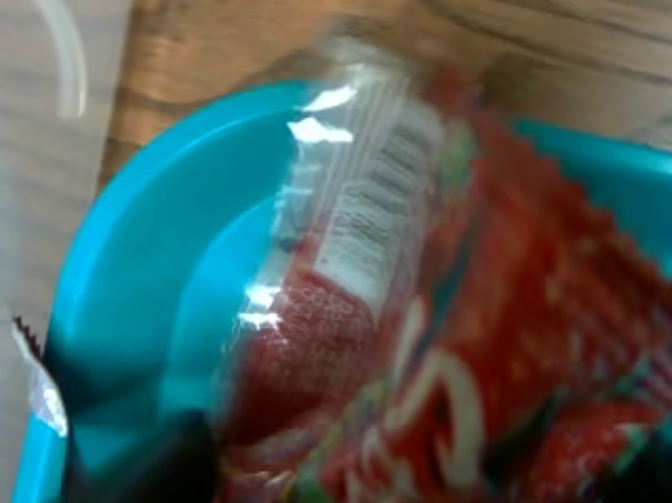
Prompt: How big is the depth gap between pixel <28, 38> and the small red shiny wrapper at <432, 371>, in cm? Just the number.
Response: 6.7

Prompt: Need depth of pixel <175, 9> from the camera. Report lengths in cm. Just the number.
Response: 13.5

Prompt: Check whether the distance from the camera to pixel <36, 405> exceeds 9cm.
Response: yes

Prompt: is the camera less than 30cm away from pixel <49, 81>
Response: yes

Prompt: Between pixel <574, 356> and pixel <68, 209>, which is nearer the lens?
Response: pixel <574, 356>

